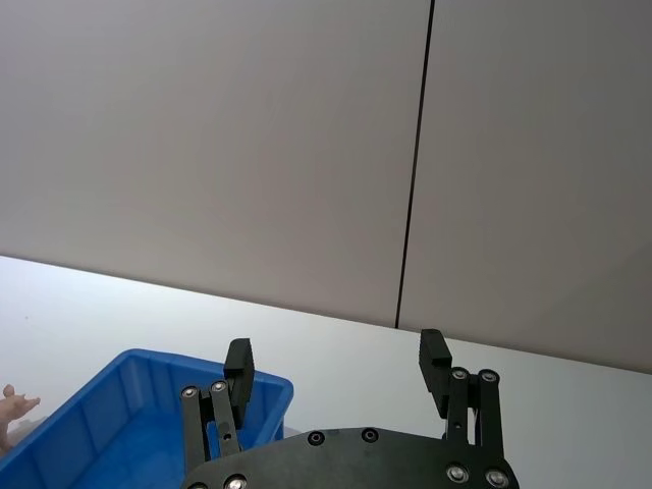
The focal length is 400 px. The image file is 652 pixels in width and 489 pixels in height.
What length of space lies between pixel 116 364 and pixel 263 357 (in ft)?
0.57

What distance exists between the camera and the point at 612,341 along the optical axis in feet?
1.60

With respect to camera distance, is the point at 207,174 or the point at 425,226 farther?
the point at 207,174

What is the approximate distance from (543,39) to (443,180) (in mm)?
170

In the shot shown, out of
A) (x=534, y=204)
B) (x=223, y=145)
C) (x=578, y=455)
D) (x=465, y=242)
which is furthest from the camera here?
(x=223, y=145)

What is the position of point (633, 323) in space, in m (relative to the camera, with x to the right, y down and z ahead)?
(0.367, 0.094, 0.472)

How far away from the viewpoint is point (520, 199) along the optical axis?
0.46 m

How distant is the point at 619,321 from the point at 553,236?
0.14 metres

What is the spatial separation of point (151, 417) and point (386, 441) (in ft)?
1.22

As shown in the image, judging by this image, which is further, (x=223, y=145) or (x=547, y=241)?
(x=223, y=145)

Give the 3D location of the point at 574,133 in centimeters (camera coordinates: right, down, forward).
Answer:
(26.3, -11.7, 41.9)

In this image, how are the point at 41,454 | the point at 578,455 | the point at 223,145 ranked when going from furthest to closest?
1. the point at 223,145
2. the point at 578,455
3. the point at 41,454

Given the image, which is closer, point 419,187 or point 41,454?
point 41,454

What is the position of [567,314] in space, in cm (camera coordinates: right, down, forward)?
(30.1, 8.6, 49.2)

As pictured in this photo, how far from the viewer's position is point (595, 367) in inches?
19.45

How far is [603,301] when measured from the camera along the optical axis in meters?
0.47

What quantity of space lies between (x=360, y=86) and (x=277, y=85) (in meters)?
0.10

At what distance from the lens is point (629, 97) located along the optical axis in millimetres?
393

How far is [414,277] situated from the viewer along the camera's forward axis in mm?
535

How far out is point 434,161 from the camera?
472mm

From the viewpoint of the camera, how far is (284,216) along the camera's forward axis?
21.93 inches

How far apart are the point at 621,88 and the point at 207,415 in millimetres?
469

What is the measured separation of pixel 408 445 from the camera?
0.11 meters
